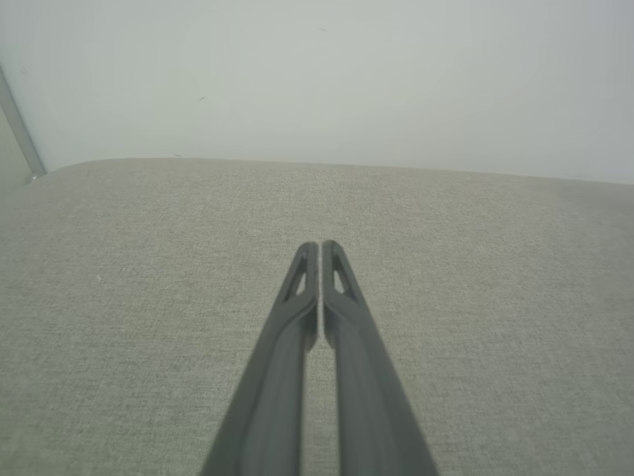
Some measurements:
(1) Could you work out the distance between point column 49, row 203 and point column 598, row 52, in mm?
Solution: About 848 mm.
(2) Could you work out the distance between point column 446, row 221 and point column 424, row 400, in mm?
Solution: About 196 mm.
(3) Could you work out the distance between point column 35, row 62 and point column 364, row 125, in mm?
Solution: About 586 mm.
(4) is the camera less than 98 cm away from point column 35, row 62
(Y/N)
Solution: Y.
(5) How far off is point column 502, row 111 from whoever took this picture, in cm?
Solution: About 57.9 cm.
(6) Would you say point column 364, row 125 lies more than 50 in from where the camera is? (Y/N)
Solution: N.
